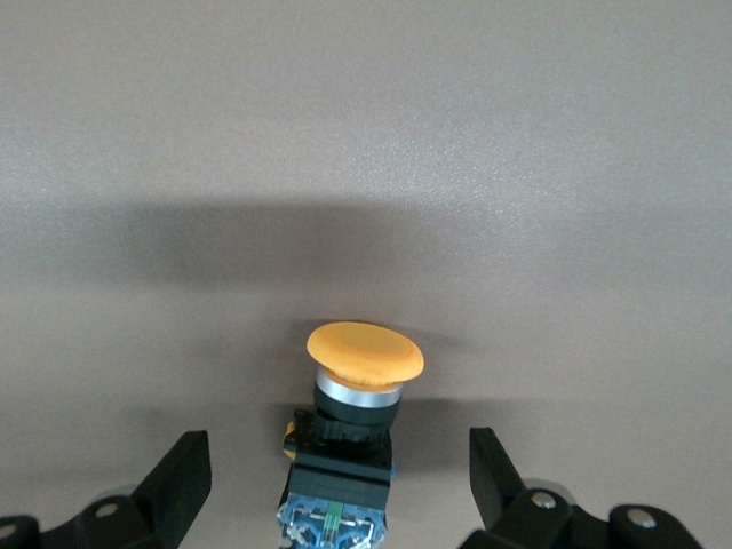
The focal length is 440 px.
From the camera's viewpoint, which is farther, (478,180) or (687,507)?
(687,507)

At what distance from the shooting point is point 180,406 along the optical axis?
16.7 cm

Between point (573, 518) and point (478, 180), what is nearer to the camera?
point (573, 518)

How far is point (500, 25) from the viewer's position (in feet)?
0.491

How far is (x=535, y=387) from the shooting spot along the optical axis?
0.169 metres

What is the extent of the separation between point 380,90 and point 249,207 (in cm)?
6.1

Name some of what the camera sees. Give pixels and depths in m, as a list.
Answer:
- button [353,430]: 0.146 m

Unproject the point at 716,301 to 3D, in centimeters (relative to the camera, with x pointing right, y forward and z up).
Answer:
(13.2, 16.6, -0.9)

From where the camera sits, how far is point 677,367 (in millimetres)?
169

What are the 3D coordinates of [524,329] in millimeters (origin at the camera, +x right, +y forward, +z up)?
(58, 166, -20)

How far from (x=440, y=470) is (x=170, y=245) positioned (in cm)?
13.4

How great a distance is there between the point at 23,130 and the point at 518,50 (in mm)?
173

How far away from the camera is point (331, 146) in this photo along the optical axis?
15.5cm

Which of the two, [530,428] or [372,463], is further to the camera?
[530,428]

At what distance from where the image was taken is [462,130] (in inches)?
6.09

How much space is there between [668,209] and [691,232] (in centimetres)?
1.3

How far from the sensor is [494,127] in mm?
155

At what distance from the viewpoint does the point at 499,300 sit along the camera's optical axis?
16.4cm
